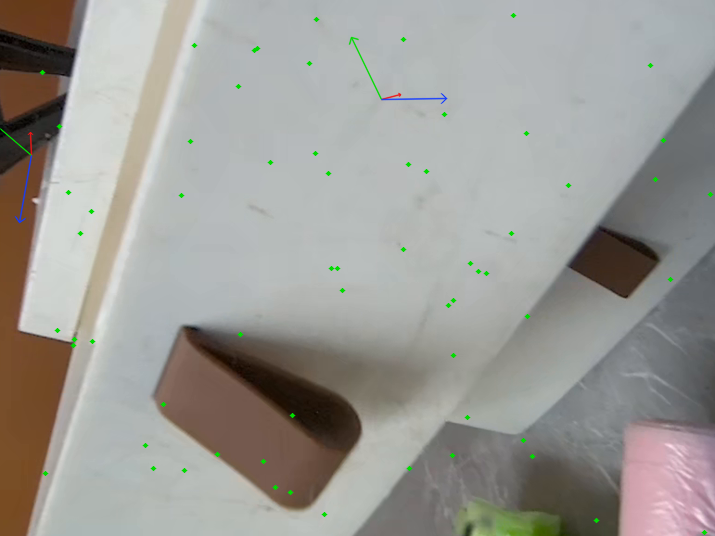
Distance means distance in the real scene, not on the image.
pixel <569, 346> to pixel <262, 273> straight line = 22.5 cm
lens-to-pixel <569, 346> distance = 29.5 cm
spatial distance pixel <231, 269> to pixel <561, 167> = 5.7 cm
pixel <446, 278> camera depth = 11.3 cm
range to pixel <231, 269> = 10.5 cm
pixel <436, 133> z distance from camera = 9.3 cm
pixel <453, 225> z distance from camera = 10.5 cm
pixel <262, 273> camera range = 10.6 cm
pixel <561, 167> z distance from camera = 10.0 cm
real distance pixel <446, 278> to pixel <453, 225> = 1.2 cm
